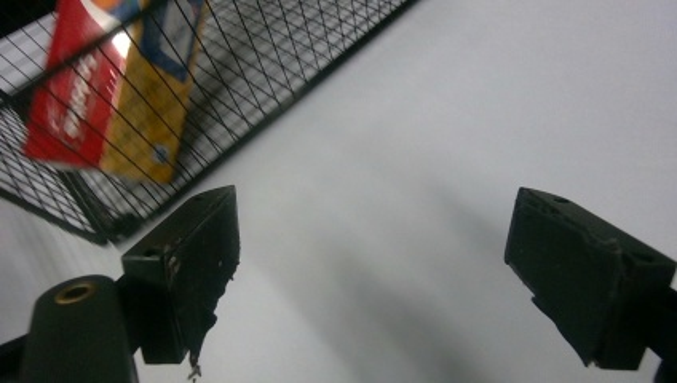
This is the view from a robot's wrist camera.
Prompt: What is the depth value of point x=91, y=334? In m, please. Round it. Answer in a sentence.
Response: In camera coordinates, point x=91, y=334 has a depth of 0.05 metres.

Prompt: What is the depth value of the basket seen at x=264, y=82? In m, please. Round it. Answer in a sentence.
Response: In camera coordinates, the basket seen at x=264, y=82 has a depth of 0.26 metres.

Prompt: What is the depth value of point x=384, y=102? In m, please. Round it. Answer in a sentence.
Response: In camera coordinates, point x=384, y=102 has a depth of 0.23 metres.

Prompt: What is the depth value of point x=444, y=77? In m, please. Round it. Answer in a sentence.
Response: In camera coordinates, point x=444, y=77 has a depth of 0.23 metres.

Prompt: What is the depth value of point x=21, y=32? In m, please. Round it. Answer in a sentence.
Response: In camera coordinates, point x=21, y=32 has a depth of 0.35 metres.

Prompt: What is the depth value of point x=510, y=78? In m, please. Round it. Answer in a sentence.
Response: In camera coordinates, point x=510, y=78 has a depth of 0.23 metres.

